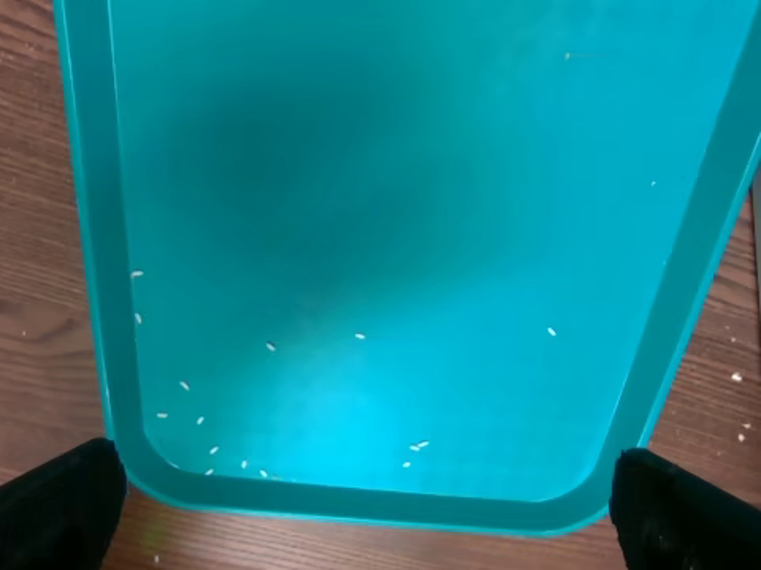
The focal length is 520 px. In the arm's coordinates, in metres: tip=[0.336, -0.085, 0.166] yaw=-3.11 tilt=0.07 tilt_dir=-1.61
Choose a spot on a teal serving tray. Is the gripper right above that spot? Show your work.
Teal serving tray: pixel (368, 189)
Spot straight below the gripper: (366, 225)
Error right in the image: about 0.001 m
Error up in the image: about 0.017 m
Image right, in the arm's axes = (cos(yaw), sin(yaw)) = (cos(-3.11), sin(-3.11)) = (-1.000, -0.032)
Image up, in the arm's axes = (-sin(yaw), cos(yaw)) = (0.032, -1.000)
Move = error right * image right + error up * image up = 0.001 * (-1.000, -0.032) + 0.017 * (0.032, -1.000) = (0.000, -0.017) m
Goal = tip + move = (0.336, -0.085) + (0.000, -0.017) = (0.336, -0.102) m
Distance to move = sqrt(0.000^2 + (-0.017)^2) = 0.017 m
Lined up (within 0.02 m)? 0.017 < 0.02, so yes
